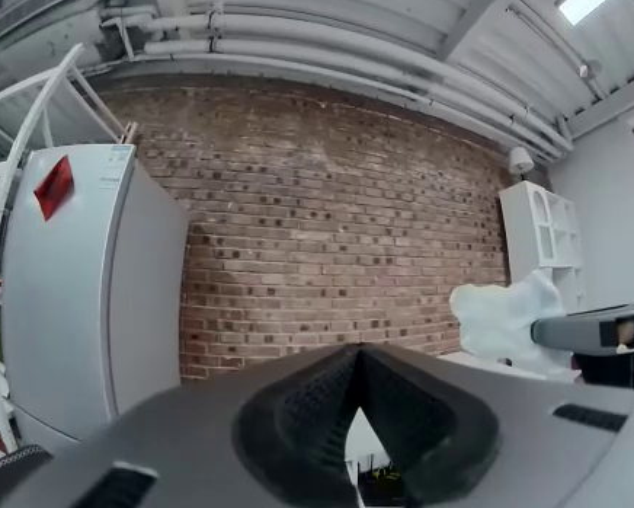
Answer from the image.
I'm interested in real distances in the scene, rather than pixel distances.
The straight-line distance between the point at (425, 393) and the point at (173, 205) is 101.8 cm.
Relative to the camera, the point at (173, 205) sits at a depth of 83.2 cm.
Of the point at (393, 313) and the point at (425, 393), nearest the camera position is the point at (425, 393).
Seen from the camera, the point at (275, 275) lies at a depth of 109.7 cm.
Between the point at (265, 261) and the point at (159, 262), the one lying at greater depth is the point at (265, 261).
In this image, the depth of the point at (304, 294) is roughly 110.5 cm.
